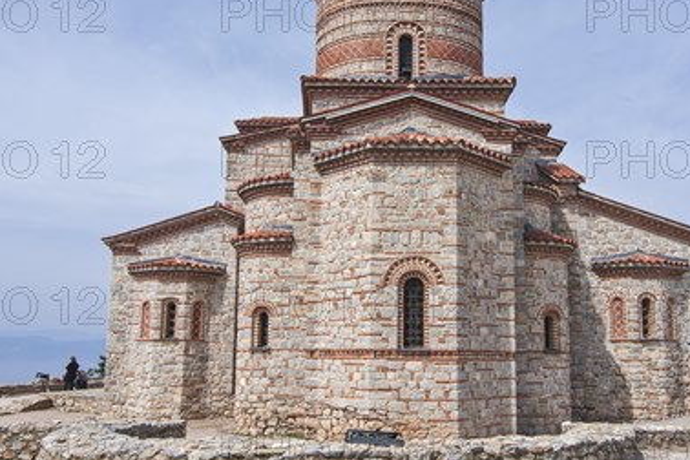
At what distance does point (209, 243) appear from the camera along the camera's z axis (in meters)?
16.2

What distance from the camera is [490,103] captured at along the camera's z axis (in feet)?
47.8

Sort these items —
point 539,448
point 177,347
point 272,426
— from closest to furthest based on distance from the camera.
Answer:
1. point 539,448
2. point 272,426
3. point 177,347

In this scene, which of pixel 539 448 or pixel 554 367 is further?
pixel 554 367

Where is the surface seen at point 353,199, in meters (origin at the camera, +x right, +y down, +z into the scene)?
(0.14, -0.49, 11.37)

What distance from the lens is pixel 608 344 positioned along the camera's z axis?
14.7 meters

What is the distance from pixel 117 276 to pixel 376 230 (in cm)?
882

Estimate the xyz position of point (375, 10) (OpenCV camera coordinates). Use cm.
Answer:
(69, -500, 1604)

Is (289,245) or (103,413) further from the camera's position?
(103,413)

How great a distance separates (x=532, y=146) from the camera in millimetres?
15161

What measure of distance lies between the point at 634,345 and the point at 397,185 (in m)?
7.02

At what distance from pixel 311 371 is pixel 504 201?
4223mm

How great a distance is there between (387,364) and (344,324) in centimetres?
98

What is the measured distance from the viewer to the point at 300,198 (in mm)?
12854

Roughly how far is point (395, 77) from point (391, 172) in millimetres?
5206

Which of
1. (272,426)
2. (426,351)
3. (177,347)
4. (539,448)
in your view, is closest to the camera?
(539,448)

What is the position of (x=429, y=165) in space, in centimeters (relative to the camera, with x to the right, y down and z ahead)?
(132, -101, 1097)

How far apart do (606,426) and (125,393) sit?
35.0 feet

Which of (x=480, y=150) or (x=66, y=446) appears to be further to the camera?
(x=480, y=150)

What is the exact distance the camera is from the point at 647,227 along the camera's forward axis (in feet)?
51.1

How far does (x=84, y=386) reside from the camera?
75.9ft

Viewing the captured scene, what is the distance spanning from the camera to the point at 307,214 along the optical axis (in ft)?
41.0

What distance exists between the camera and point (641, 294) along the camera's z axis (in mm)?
14639
